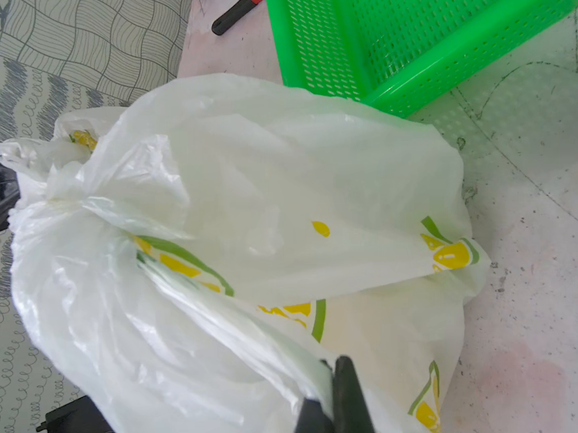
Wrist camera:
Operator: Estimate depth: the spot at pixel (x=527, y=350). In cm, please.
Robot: 22.7
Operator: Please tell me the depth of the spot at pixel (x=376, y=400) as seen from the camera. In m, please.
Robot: 0.126
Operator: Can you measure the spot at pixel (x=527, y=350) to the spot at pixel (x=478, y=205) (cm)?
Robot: 10.1
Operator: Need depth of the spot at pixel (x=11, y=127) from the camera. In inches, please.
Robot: 23.2
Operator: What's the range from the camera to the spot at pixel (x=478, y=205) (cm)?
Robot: 25.8
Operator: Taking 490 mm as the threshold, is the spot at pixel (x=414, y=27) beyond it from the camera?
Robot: No
